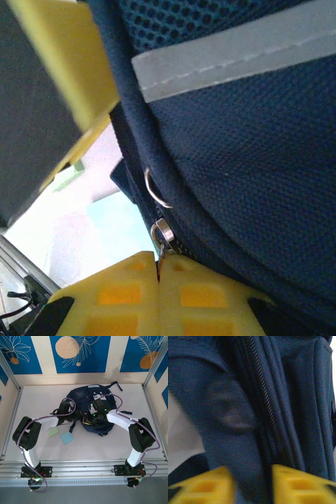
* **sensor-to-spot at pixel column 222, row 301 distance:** 64 mm
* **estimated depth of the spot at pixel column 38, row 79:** 65 mm
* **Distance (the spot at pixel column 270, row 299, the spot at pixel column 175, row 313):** 25 mm
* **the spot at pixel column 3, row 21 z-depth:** 62 mm
